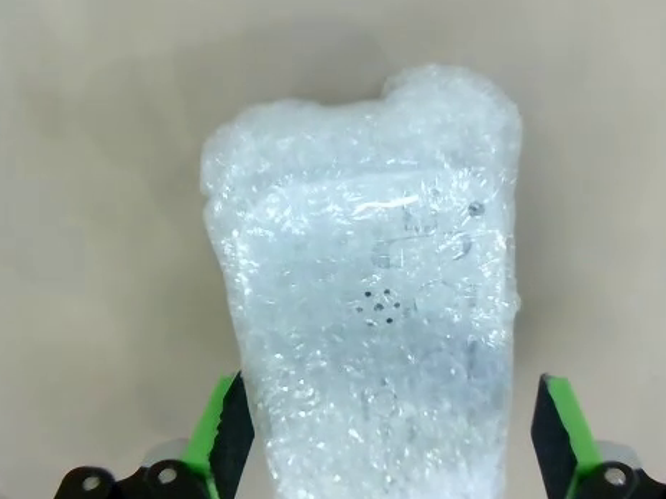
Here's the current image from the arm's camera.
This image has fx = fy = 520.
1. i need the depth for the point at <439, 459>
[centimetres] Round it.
15 cm
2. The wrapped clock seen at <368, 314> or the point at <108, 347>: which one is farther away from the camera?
The point at <108, 347>
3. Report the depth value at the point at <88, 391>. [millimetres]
197 mm
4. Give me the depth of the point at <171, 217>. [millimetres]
175 mm
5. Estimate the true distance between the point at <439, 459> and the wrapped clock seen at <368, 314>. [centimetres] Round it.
6 cm
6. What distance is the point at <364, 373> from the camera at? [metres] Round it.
0.14 m
